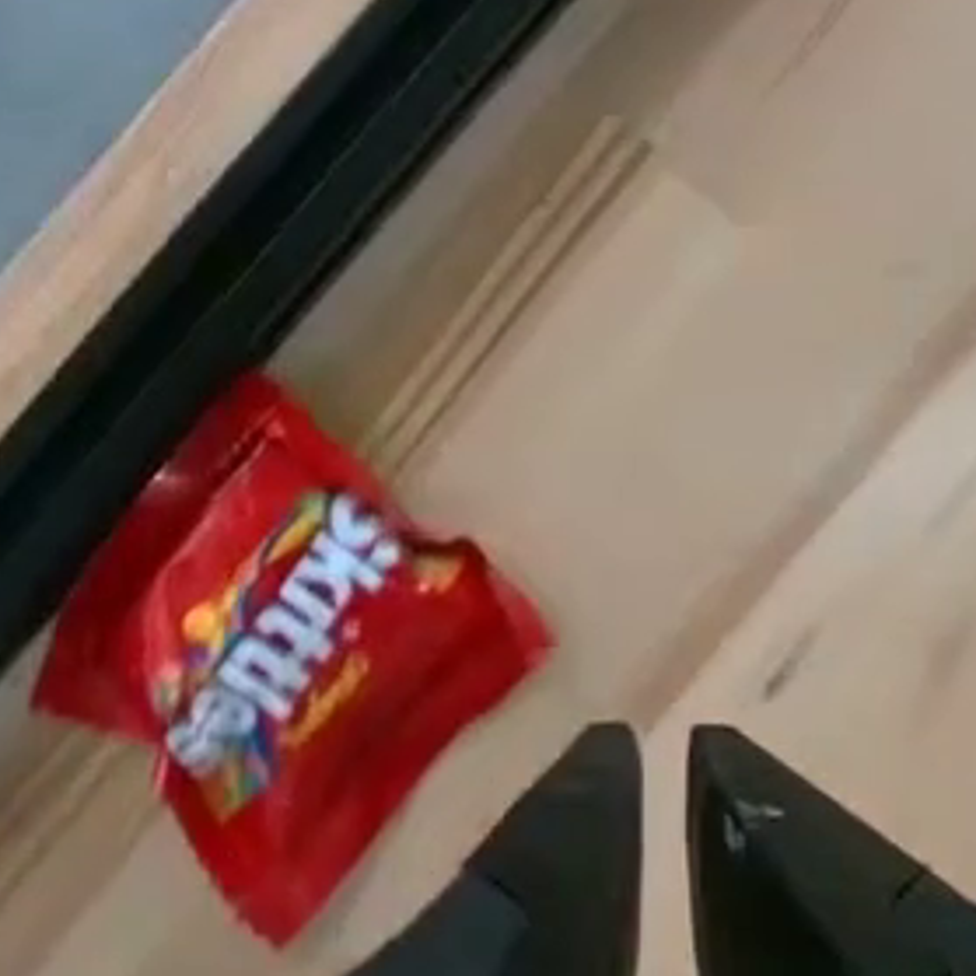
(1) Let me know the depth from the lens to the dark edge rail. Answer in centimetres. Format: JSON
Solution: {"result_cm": 18.8}
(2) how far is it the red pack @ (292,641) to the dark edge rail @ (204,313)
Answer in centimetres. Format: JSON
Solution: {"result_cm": 5.7}
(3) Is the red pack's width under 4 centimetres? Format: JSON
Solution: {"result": false}
